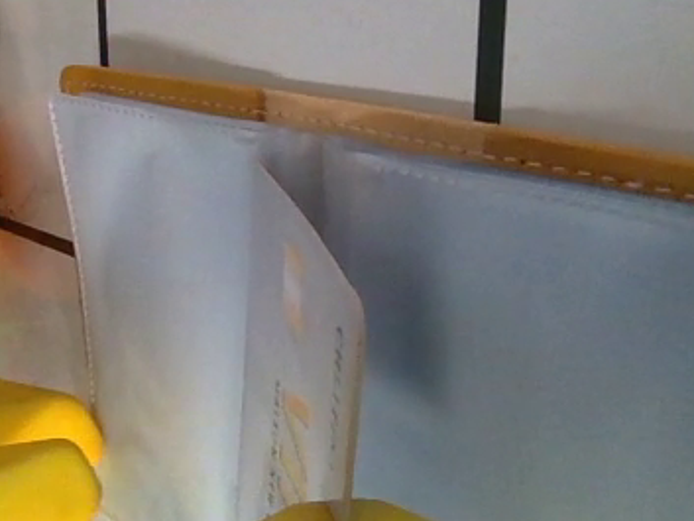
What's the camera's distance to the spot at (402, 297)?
3.9 inches
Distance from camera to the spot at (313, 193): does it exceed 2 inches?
yes
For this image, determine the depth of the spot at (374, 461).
4.3 inches
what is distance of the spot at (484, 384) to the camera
3.6 inches
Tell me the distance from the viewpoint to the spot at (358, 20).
4.3 inches
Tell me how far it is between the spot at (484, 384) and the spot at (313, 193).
1.4 inches
